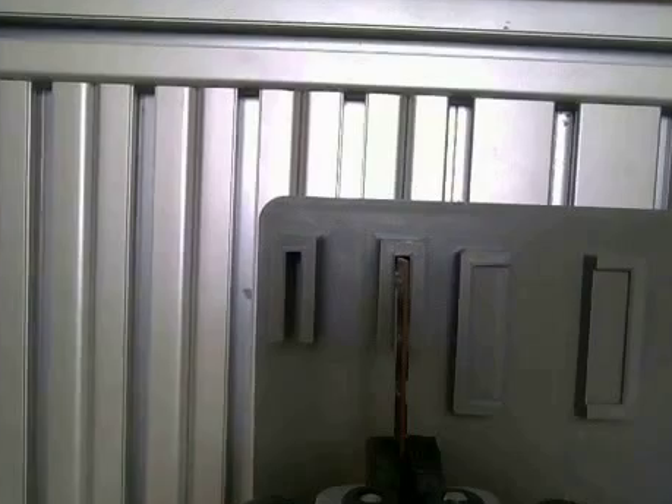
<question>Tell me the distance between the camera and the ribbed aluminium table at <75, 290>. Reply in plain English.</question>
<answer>About 23 centimeters from the camera.</answer>
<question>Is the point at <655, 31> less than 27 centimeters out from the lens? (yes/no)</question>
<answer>Yes.</answer>
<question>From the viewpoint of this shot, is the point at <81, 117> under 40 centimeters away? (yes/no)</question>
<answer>Yes.</answer>
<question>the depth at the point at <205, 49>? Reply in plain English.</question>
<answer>The camera is 22 centimeters from the point at <205, 49>.</answer>
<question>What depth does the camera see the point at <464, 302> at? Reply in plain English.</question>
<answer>I'd say 20 centimeters.</answer>
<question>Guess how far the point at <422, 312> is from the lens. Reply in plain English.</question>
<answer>I'd estimate 21 centimeters.</answer>
